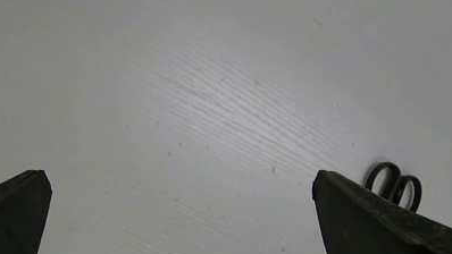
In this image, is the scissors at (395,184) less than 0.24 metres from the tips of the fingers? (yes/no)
No.
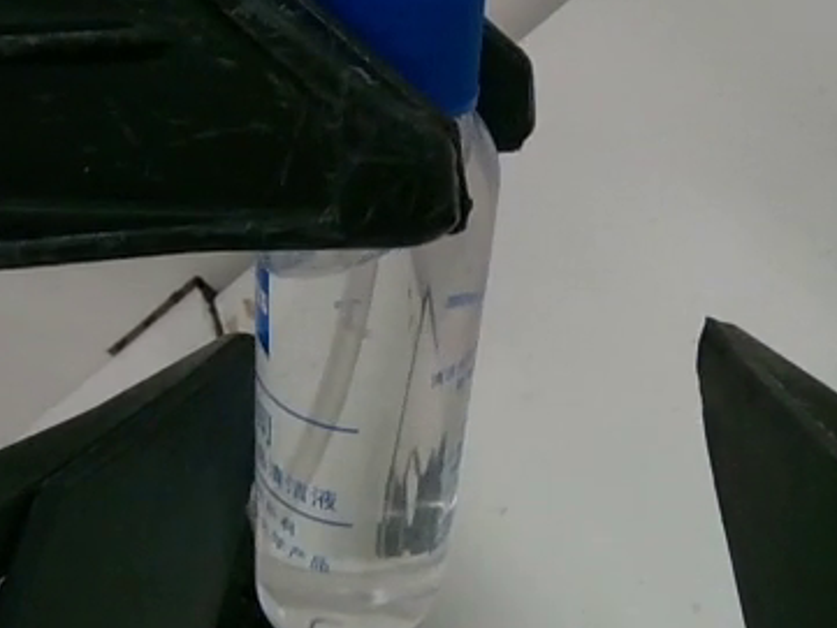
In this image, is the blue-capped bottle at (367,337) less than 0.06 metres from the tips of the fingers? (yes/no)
Yes.
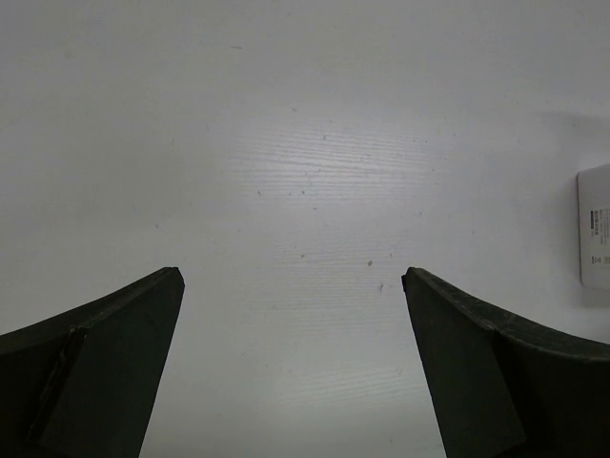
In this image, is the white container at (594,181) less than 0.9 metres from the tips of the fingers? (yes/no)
Yes.
